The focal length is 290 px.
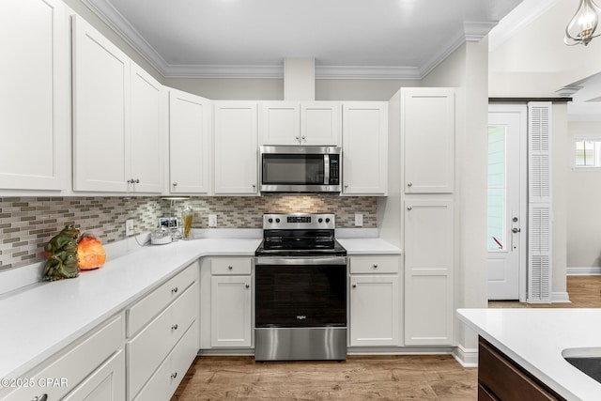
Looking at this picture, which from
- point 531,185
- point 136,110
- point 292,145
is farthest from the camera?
point 531,185

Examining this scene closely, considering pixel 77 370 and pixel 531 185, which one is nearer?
pixel 77 370

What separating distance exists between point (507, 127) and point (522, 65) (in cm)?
68

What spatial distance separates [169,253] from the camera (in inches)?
90.5

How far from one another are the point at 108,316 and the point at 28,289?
611 millimetres

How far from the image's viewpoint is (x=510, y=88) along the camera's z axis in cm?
354

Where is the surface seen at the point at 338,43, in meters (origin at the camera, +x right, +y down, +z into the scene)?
(0.33, -1.38, 2.56)

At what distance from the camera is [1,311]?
1.15 meters

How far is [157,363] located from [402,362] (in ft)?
6.14

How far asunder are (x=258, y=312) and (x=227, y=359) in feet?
1.64

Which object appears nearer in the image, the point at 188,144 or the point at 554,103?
the point at 188,144

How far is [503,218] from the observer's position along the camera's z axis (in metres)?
3.55

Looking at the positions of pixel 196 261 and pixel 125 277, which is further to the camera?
pixel 196 261

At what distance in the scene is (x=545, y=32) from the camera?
2834mm

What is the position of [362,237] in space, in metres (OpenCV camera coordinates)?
(0.66, 0.39, 3.07)

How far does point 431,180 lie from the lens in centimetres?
245

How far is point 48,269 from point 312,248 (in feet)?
5.58

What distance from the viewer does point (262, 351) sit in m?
2.37

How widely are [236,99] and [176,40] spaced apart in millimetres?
745

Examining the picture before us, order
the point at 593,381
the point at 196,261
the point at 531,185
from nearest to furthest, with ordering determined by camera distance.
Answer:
the point at 593,381 < the point at 196,261 < the point at 531,185

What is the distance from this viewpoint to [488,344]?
3.41 feet

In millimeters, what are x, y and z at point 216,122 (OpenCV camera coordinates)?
(-783, -727, 2719)

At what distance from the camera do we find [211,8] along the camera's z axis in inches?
82.2
